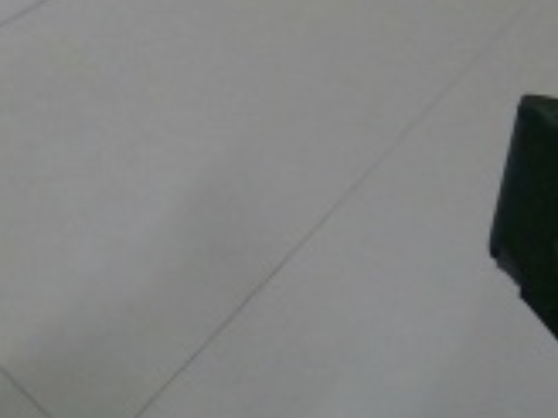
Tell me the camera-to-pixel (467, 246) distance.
7.1 inches
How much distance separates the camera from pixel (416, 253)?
6.9 inches
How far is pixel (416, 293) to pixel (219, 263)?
1.8 inches
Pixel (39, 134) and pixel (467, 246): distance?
4.0 inches
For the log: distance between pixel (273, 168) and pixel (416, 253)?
1.5 inches
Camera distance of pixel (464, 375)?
6.3 inches
